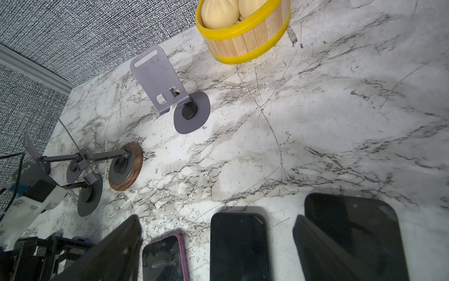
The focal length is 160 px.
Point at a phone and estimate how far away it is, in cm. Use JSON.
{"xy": [239, 241], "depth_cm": 18.7}
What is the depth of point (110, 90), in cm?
50.7
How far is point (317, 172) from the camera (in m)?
0.18
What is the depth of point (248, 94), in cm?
26.5
